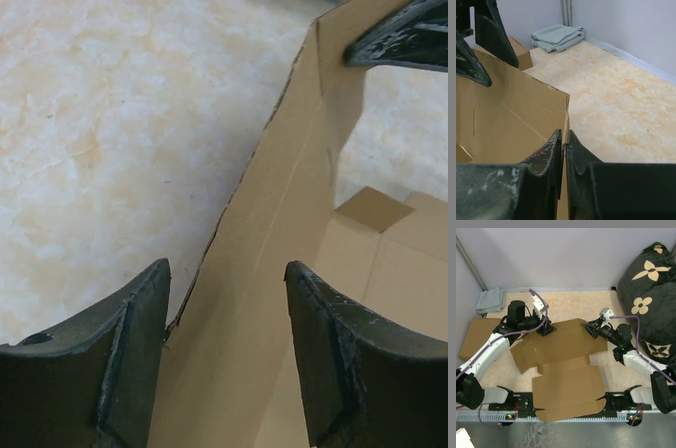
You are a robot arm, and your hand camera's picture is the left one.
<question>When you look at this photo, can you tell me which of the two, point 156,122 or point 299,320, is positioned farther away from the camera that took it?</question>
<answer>The more distant is point 156,122.</answer>
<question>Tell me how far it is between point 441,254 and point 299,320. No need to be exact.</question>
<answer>Close to 34 cm.</answer>
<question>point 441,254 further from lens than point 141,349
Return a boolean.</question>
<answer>true</answer>
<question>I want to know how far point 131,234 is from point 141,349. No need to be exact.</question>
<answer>Around 27 cm, point to point.</answer>
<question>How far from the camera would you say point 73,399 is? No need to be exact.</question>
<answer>Close to 6 cm.</answer>
